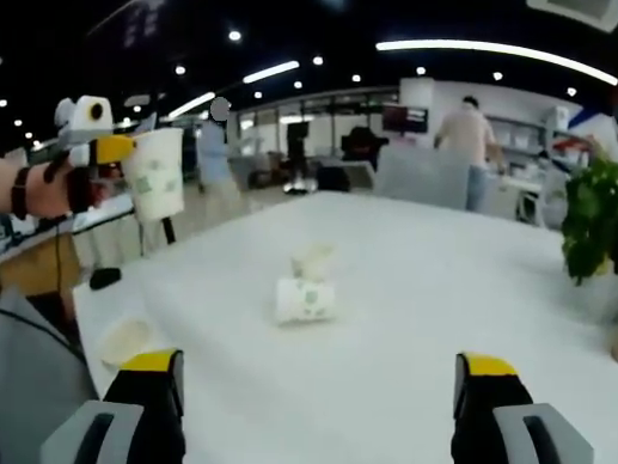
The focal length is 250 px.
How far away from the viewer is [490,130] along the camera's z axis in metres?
1.908

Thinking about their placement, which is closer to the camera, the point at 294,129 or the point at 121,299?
the point at 121,299

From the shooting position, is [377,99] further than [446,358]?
Yes

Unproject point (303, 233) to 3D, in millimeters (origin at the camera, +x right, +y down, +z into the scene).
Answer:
(-17, 5, 739)

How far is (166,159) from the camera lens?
20.4 cm

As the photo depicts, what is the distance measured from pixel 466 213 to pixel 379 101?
5.003 meters

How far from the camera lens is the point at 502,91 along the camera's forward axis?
10.530 ft

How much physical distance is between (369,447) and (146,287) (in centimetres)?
51.2

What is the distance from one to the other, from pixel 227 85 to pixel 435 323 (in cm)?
582.6

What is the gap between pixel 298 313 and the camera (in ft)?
1.136

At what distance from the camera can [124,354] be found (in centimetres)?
17.0

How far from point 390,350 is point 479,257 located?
0.409m

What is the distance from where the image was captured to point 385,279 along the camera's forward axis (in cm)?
47.2

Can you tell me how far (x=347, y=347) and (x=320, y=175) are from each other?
461.7 centimetres

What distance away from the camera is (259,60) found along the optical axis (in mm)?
3931

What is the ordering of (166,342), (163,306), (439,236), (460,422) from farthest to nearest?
(439,236) > (163,306) > (166,342) > (460,422)

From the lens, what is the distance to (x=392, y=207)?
1000 mm

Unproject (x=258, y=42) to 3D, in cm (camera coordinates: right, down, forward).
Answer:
(-84.9, -313.9, 327.6)

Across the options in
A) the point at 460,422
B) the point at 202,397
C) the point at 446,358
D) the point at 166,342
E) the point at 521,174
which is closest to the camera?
the point at 460,422

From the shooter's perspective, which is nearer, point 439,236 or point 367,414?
point 367,414

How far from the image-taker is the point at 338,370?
27.3 cm

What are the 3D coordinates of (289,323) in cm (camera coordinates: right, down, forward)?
(-2.9, 13.7, 36.5)

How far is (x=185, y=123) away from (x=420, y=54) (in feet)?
17.424
